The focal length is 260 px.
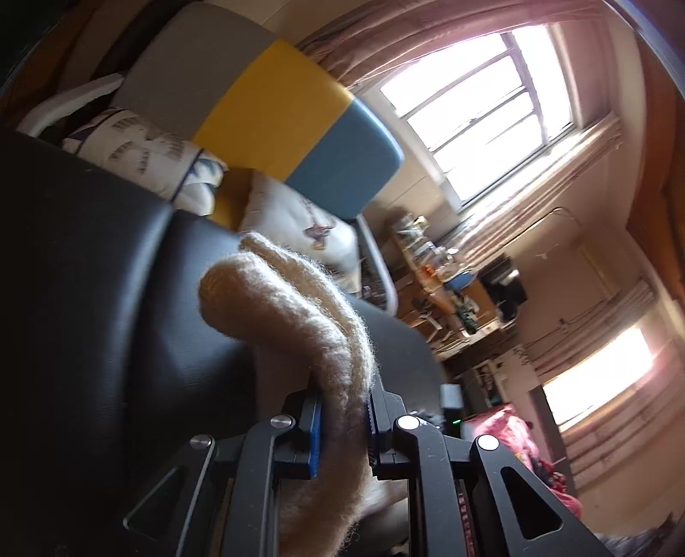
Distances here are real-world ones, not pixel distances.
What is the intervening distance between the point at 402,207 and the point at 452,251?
1.443 feet

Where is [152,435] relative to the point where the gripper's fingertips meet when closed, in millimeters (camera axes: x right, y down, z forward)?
(-183, 95, 51)

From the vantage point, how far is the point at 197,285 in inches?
12.69

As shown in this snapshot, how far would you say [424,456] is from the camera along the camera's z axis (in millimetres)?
60

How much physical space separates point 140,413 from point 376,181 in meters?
1.095

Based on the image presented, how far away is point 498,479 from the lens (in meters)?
0.048

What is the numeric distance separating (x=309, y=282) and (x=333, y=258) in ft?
2.634

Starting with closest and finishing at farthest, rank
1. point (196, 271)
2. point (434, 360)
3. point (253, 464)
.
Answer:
point (253, 464) < point (196, 271) < point (434, 360)

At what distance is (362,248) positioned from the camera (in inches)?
41.67

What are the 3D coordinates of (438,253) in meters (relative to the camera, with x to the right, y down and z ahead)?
(0.572, -0.282, 1.485)

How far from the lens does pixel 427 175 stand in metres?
1.358

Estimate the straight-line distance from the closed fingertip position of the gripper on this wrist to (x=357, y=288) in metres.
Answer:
0.896

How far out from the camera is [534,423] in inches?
79.79

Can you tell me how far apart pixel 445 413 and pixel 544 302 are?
3018 mm

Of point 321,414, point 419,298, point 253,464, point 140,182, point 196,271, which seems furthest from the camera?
point 419,298

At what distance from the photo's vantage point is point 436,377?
791 mm

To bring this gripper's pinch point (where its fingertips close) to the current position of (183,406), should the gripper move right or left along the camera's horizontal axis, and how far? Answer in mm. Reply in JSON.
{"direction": "left", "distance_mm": 167}

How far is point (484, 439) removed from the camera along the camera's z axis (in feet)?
0.209

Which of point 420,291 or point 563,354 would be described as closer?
point 420,291

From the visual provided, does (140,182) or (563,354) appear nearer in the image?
(140,182)

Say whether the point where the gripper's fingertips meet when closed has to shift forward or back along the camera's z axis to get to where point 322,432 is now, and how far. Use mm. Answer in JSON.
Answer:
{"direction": "back", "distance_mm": 38}

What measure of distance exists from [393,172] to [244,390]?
41.17 inches

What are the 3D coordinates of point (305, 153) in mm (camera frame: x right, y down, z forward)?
(-131, -520, 828)

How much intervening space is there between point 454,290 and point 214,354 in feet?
6.386

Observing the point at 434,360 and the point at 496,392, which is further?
the point at 496,392

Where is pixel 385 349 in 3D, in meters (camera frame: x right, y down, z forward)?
(0.104, 0.119, 0.630)

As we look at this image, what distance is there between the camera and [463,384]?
100.10 inches
